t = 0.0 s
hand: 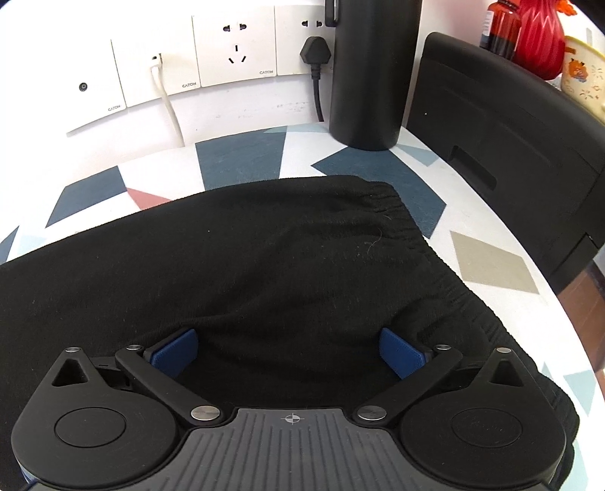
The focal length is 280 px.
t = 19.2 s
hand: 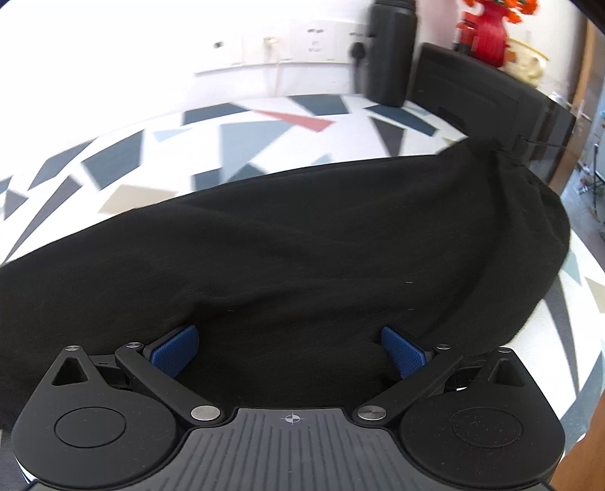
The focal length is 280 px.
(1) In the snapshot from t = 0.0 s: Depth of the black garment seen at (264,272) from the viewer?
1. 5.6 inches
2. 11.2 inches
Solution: 1. 5.6 inches
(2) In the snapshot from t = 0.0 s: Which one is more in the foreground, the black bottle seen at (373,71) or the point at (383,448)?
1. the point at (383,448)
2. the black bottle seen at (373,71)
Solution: 1. the point at (383,448)
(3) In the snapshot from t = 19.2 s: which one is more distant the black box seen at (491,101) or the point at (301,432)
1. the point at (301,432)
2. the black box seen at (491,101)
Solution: 2. the black box seen at (491,101)
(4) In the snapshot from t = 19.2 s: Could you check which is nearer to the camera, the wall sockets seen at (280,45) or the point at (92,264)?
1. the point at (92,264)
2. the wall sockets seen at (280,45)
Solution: 1. the point at (92,264)
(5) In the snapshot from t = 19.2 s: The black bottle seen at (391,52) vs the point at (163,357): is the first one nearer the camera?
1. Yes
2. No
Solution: 2. No
